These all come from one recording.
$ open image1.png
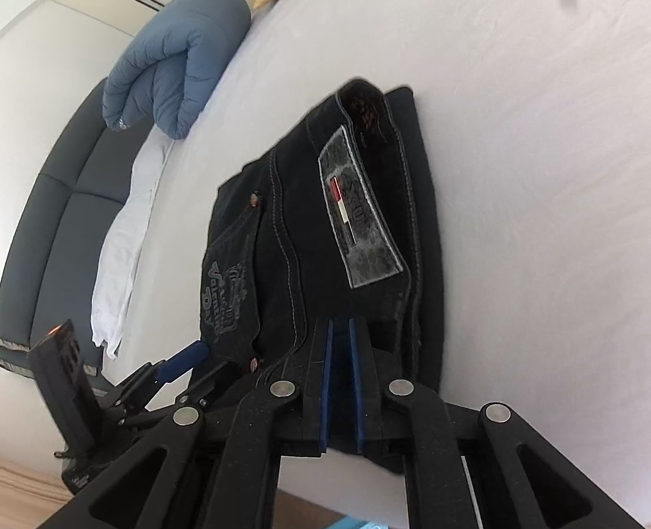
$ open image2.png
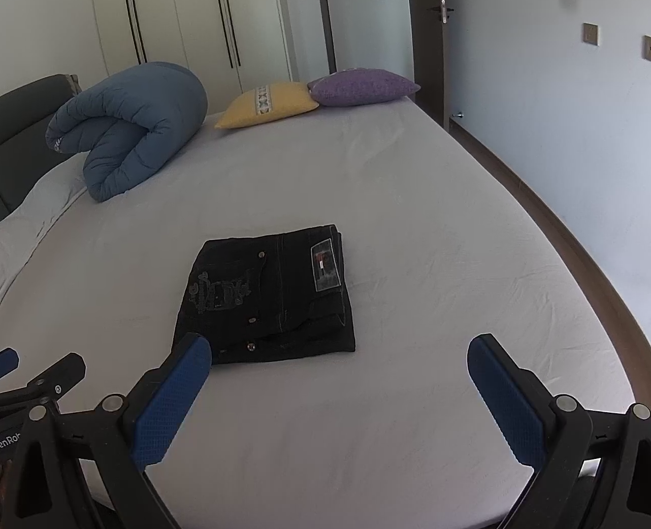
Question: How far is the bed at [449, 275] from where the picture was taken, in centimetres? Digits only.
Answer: 42.2

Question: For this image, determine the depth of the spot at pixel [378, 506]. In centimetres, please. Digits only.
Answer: 22.8

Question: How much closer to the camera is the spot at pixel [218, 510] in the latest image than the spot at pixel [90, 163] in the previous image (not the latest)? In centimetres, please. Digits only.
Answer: 121.8

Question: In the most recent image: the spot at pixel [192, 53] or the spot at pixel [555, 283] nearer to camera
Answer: spot at pixel [555, 283]

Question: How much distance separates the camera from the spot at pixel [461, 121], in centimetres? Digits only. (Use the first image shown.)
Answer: 14.6

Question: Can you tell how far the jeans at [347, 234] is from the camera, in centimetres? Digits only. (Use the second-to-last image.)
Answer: 15.4

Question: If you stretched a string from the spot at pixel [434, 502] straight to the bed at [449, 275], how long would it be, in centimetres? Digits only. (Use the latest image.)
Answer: 30.2

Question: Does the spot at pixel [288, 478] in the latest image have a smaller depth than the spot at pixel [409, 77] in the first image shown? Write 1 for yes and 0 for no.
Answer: 0

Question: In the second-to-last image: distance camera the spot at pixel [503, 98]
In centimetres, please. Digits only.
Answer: 12.8

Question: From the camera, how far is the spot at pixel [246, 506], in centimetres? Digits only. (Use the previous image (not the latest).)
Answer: 4.3

